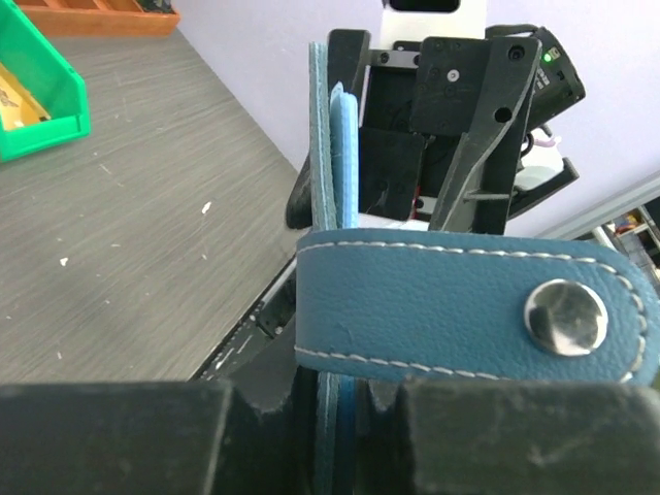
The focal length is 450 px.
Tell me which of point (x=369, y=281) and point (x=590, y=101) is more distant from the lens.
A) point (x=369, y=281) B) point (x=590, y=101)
B)
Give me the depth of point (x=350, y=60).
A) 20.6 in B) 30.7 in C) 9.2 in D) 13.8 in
C)
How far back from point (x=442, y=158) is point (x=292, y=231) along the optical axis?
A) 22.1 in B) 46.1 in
A)
